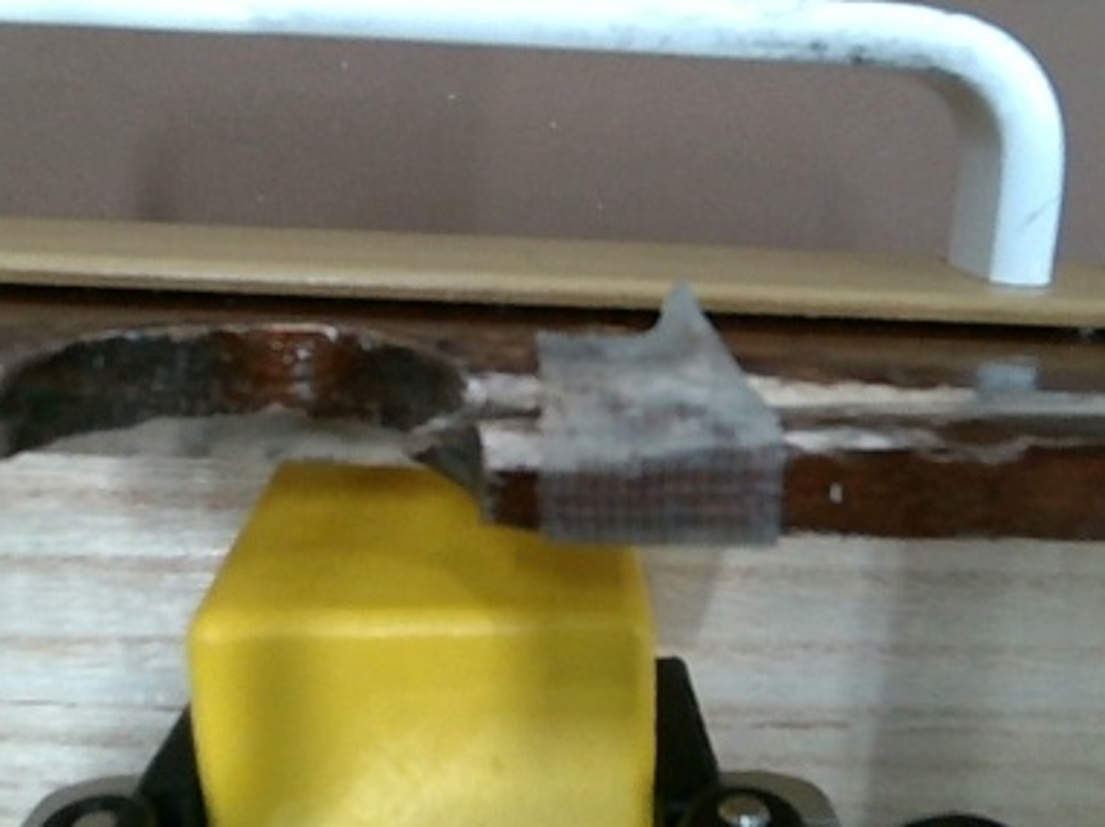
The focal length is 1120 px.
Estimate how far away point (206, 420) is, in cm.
10.3
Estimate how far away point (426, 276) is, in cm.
11.4
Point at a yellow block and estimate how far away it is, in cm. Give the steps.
Pixel: (429, 695)
Edges: (195, 728), (652, 728)
Size in pixels = 652 - 195 = 457 px
Real size ≈ 5.0 cm
Depth = focal length × real size / size in pixels = 1120 × 5.0 / 457 = 12.3 cm
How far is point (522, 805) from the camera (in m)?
0.123
